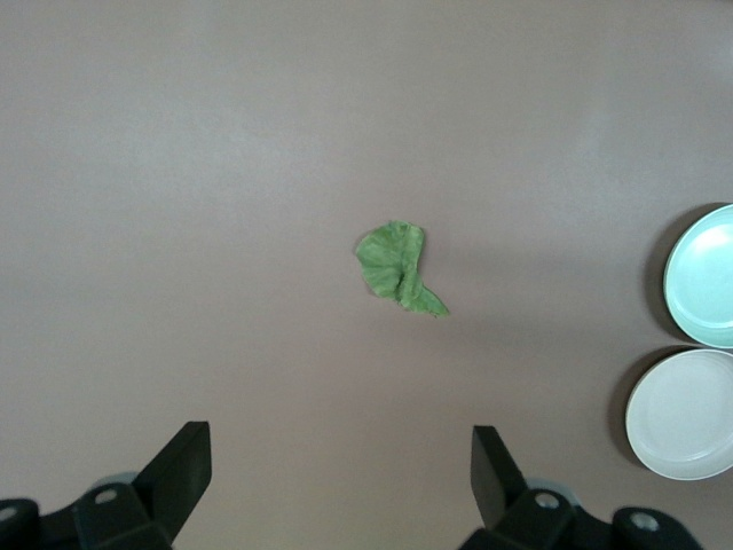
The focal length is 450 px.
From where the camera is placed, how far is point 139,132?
565mm

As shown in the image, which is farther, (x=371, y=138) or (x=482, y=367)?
(x=482, y=367)

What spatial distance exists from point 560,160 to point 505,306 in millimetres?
205

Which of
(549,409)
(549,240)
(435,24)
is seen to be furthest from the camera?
(549,409)

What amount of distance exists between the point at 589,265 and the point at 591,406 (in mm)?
207

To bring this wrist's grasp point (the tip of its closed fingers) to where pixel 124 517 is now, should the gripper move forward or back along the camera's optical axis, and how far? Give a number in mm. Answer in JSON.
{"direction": "back", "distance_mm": 68}

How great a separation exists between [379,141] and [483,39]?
0.18 m

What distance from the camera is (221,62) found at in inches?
21.75

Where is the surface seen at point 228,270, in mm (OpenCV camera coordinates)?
(-191, -12, 597)

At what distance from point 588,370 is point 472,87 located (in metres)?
0.42

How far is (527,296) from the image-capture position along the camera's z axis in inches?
24.01

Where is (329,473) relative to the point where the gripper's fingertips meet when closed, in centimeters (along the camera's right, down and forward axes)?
(-5.0, 22.3, 48.6)

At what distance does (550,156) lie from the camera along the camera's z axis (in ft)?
1.90

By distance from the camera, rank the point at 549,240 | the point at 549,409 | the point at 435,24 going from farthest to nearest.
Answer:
the point at 549,409 → the point at 549,240 → the point at 435,24

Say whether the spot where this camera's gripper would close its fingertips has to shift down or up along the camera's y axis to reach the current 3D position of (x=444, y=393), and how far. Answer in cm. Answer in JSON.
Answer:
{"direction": "down", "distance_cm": 10.0}

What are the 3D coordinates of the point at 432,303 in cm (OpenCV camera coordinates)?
(8.5, 3.1, 60.5)

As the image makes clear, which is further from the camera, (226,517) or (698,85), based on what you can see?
(226,517)

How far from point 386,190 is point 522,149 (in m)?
0.18

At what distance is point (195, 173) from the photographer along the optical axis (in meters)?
0.57

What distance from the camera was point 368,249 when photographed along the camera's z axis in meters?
0.59

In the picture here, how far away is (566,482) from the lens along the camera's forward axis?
658mm

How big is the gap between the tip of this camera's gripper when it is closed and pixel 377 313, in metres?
0.45

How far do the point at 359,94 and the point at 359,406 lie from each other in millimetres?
421

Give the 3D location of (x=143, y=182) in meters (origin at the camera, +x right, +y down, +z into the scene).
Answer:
(-0.295, -0.127, 0.575)

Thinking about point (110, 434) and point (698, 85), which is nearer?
point (698, 85)

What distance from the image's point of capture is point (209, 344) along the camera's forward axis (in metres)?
0.61

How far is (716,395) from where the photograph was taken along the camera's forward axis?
0.63 m
